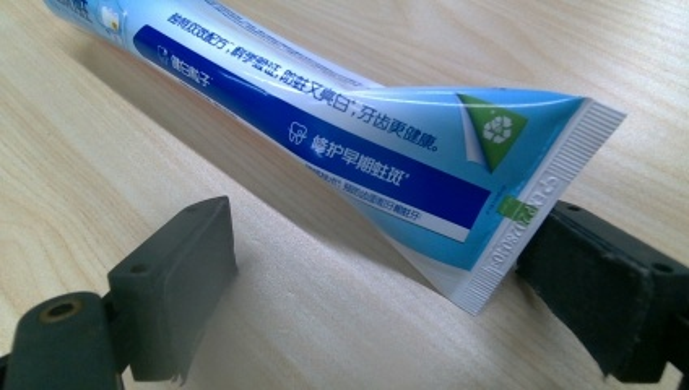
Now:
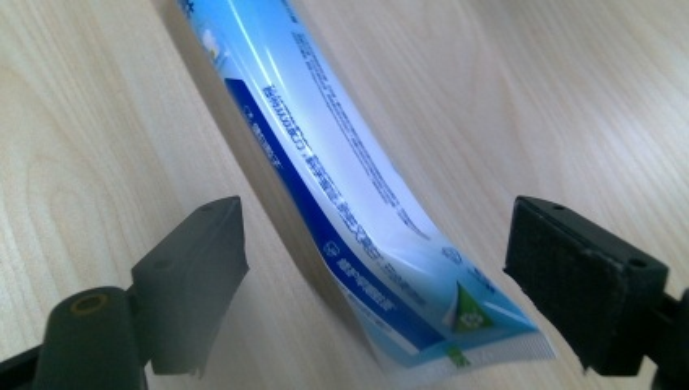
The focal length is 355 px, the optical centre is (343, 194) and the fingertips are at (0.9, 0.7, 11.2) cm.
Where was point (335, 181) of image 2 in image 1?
[268, 57]
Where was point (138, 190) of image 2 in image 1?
[87, 213]
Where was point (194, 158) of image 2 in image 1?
[141, 162]
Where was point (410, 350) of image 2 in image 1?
[457, 233]
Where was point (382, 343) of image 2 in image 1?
[418, 242]
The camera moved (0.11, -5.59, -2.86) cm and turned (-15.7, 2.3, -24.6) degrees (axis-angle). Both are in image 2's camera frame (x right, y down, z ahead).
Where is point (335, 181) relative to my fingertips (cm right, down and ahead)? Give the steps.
Match in image 1: (268, 57)
Lens distortion: small
With the camera's turn undone = (268, 57) rotated by (15.7, -2.3, 24.6) degrees = (338, -98)
Disparity in y = -98 - 181 = -279 px
Pixels from centre = -98 - 194 = -292 px
Depth = (focal length · move down - pixels from centre · move ahead) / disparity = (355 · (-5.59) - (-292) · (-2.86)) / (-279) = (-1984.45 - 835.12) / (-279) = -2819.57 / (-279) = 10.1 cm
Right of the camera = (x - centre x) · depth / focal length = (335 - 343) · 10.1 / 355 = -0.2 cm
Down from the camera = (y - centre y) · depth / focal length = (181 - 194) · 10.1 / 355 = -0.4 cm
Offset = (right, down, depth) - fingertips = (-0.2, -0.4, 10.1) - (0.9, 0.7, 11.2) = (-1.1, -1.1, -1.1) cm
Would closing now pinch that exact spot? maybe
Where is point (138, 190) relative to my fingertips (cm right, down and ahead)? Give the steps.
Match in image 1: (87, 213)
Lens distortion: small
With the camera's turn undone = (87, 213) rotated by (15.7, -2.3, 24.6) degrees = (85, -8)
Disparity in y = -8 - 190 = -198 px
Pixels from centre = -8 - 194 = -202 px
Depth = (focal length · move down - pixels from centre · move ahead) / disparity = (355 · (-5.59) - (-202) · (-2.86)) / (-198) = (-1984.45 - 577.72) / (-198) = -2562.17 / (-198) = 12.9 cm
Right of the camera = (x - centre x) · depth / focal length = (138 - 343) · 12.9 / 355 = -7.4 cm
Down from the camera = (y - centre y) · depth / focal length = (190 - 194) · 12.9 / 355 = -0.1 cm
Offset = (right, down, depth) - fingertips = (-7.4, -0.1, 12.9) - (0.9, 0.7, 11.2) = (-8.3, -0.8, 1.7) cm
Would closing now pinch that exact spot? no
